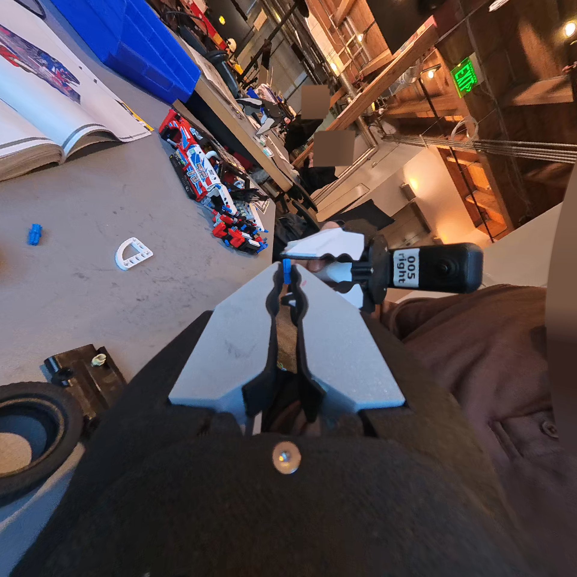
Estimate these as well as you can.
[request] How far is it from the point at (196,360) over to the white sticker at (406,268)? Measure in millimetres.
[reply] ~239 millimetres.
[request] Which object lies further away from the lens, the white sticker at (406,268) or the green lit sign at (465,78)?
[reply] The green lit sign.
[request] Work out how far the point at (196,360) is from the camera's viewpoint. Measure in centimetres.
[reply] ~7.5 centimetres.
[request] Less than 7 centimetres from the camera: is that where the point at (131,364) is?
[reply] No.
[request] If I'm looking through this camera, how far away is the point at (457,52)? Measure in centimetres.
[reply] ~319.8 centimetres.
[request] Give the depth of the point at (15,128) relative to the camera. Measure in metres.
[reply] ~0.170 metres.
